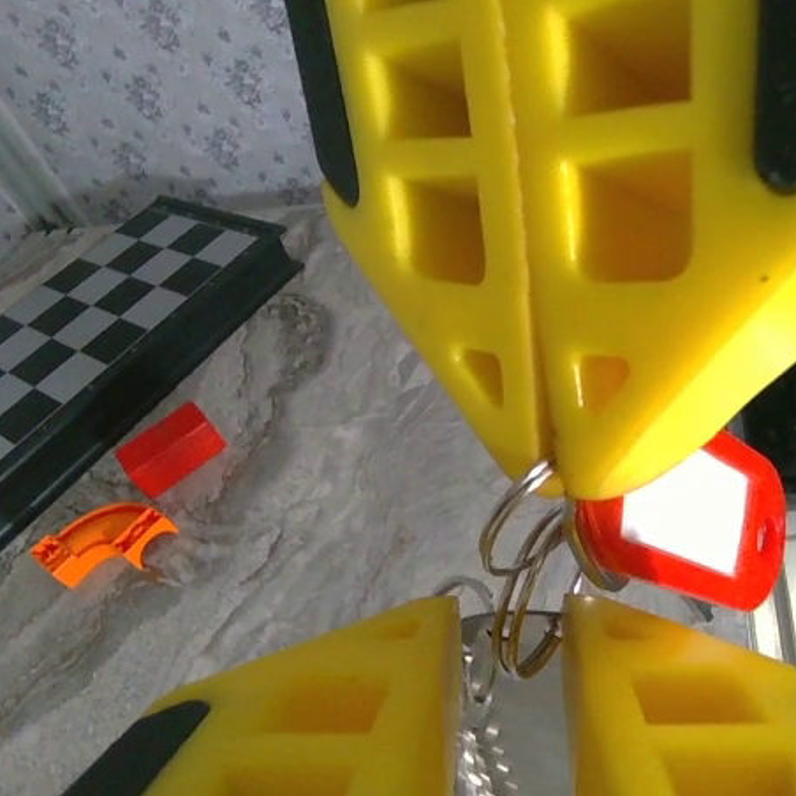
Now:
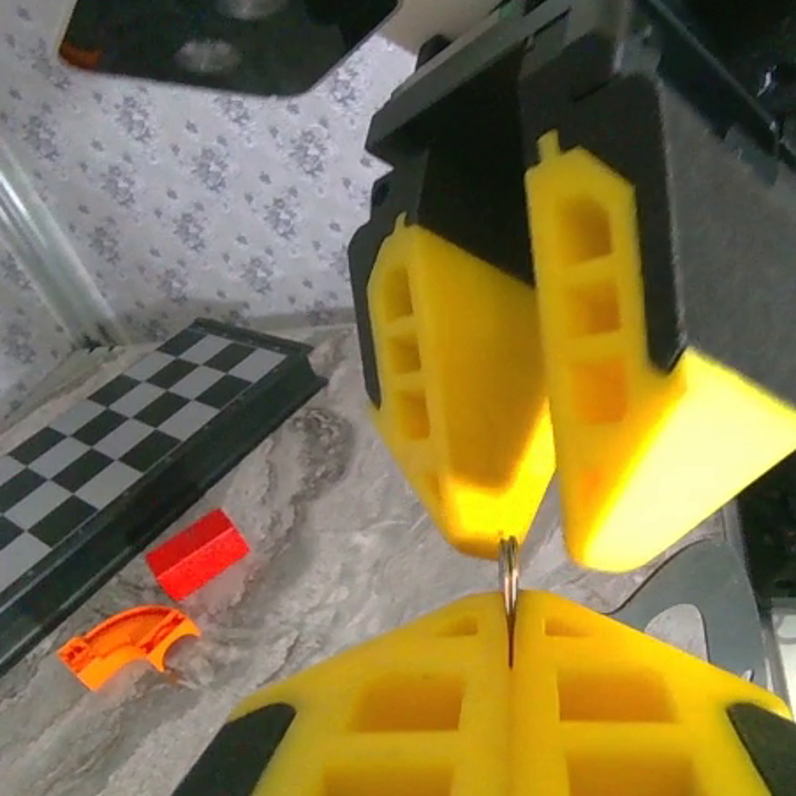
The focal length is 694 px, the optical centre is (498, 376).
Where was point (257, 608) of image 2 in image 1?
[237, 504]
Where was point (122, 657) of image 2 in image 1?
[98, 555]
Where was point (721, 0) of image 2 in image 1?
out of view
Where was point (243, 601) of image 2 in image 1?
[222, 497]
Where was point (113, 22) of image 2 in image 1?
moved
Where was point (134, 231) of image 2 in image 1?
[82, 98]
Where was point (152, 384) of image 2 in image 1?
[113, 269]
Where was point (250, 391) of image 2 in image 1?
[220, 276]
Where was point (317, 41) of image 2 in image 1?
moved
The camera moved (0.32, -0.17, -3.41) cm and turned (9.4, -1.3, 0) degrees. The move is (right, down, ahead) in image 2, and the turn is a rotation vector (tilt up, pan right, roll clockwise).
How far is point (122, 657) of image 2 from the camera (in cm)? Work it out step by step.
Match in image 1: (98, 555)
Lens distortion: small
Corrected for the turn = (98, 555) rotated by (-9.4, 1.3, 0) degrees = (96, 680)
Parallax in x = 96 − 122 = -26 px
Pixels from centre = 96 − 498 = -402 px
Depth = (focal length × move right − pixels from centre × move ahead) / parallax = (694 × 0.32 − (-402) × (-3.41)) / (-26) = (222.08 − 1370.82) / (-26) = -1148.74 / (-26) = 44.2 cm
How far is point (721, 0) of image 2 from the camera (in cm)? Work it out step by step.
Match in image 1: out of view, so can't triangulate
Depth ≈ 10.6 cm
